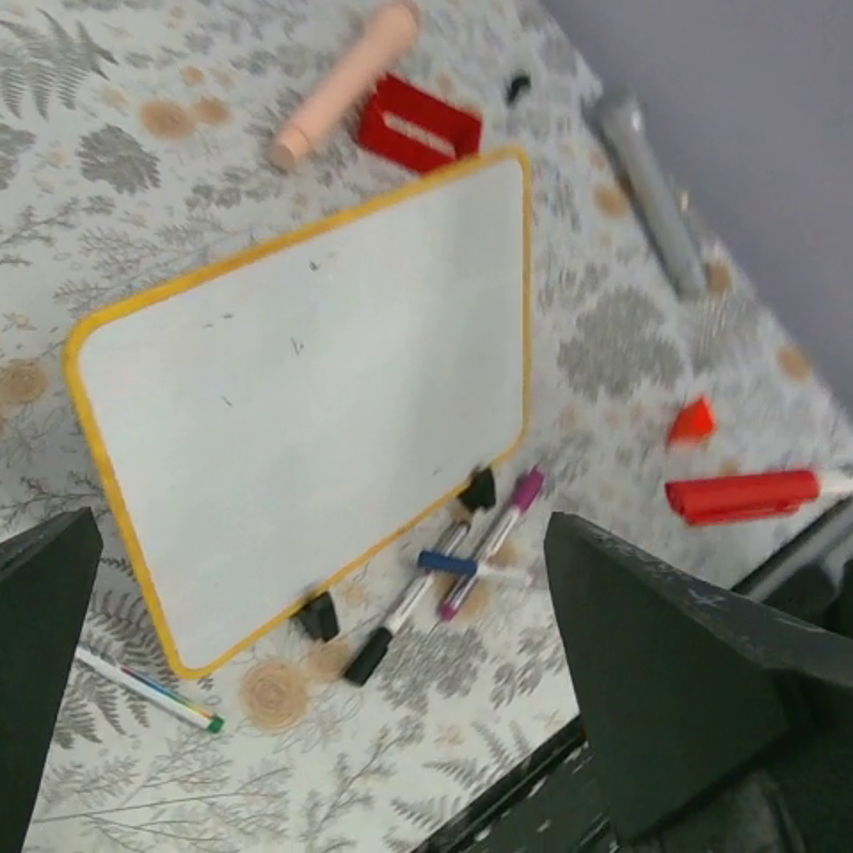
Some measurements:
how far in front of the tool tip is the whiteboard at (301, 382), along the approach
Answer: 18.7 cm
How far do the arm's fingertips sit from the red cap at (750, 496)?
Answer: 14.9 cm
How much do the fingers need to go left or right to get in line with the whiteboard at (301, 382)?
Answer: 1.2 cm to the left
